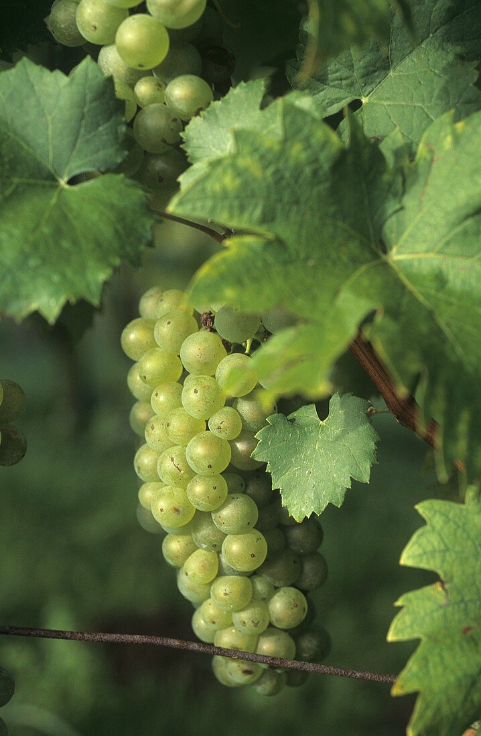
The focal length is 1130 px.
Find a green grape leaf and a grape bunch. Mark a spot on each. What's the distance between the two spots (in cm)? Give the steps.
Green grape leaf: pixel (317, 454), depth ≈ 38.9 cm
Grape bunch: pixel (221, 487), depth ≈ 39.7 cm
Gap across the image ≈ 3.5 cm
Depth gap = 39.7 − 38.9 = 0.8 cm
Straight-line distance = √(gap across the image² + depth gap²) = √(3.5² + 0.8²) = 3.6 cm
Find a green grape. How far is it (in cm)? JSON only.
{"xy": [142, 41], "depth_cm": 35.8}
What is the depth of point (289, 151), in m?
0.312
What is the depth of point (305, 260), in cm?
30.6
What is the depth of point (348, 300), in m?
0.297
